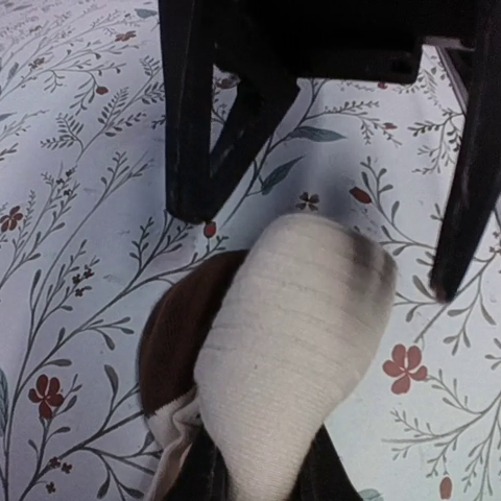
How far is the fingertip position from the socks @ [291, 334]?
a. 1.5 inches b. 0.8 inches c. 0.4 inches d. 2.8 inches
a
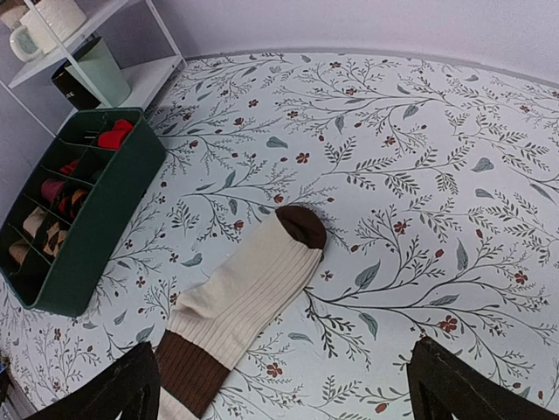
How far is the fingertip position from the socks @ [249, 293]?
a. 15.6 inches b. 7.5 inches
b
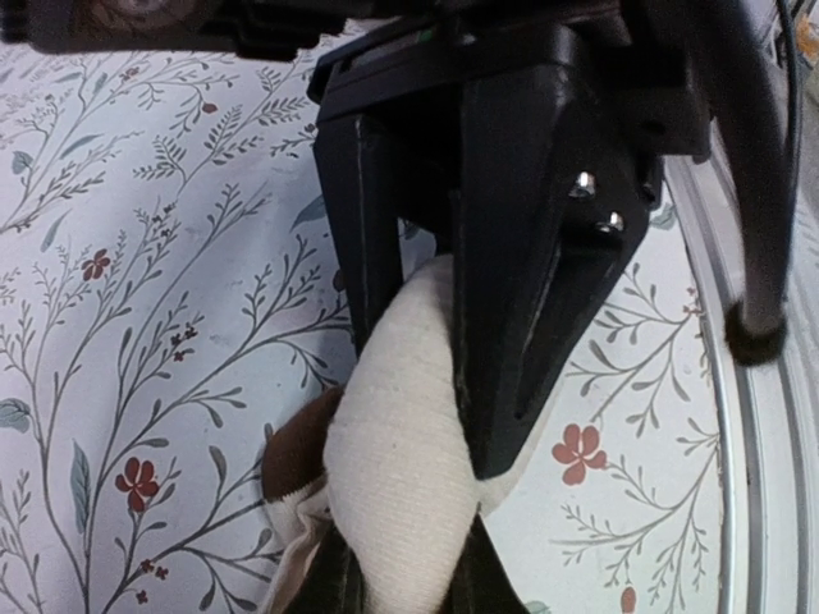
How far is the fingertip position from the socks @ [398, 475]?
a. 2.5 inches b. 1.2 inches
b
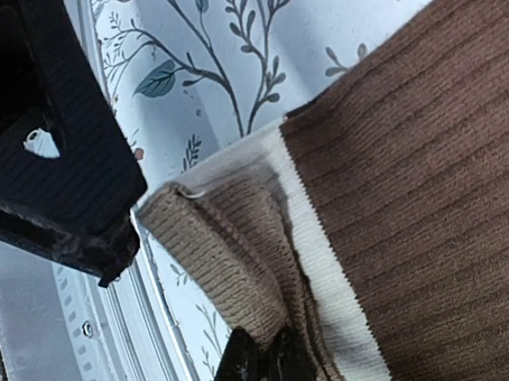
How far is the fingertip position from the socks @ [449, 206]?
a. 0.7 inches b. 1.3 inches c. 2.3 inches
c
